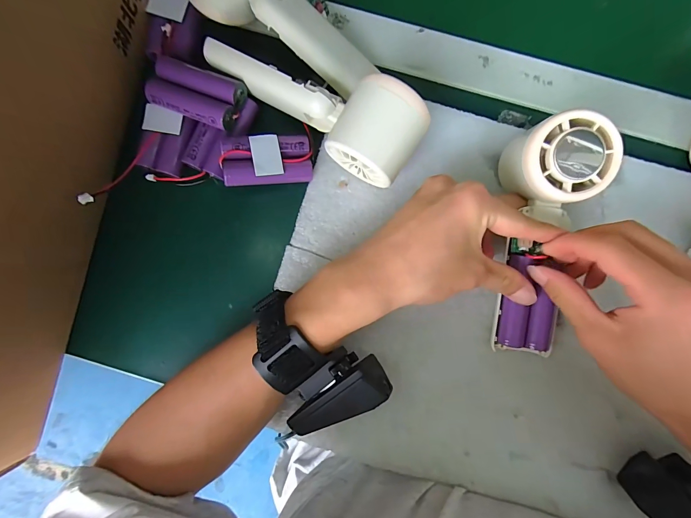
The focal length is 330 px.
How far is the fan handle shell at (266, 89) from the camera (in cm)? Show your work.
Edge pixels: (203, 48), (338, 118)
Physical size ≈ 10.6 cm
Size in pixels = √((338 - 203)² + (118 - 48)²) = 152 px
Depth = focal length · physical size / size in pixels = 330 · 10.6 / 152 = 23.0 cm
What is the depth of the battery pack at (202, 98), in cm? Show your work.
Edge pixels: (146, 81), (238, 114)
Physical size ≈ 7.2 cm
Size in pixels = √((238 - 146)² + (114 - 81)²) = 98 px
Depth = focal length · physical size / size in pixels = 330 · 7.2 / 98 = 24.2 cm
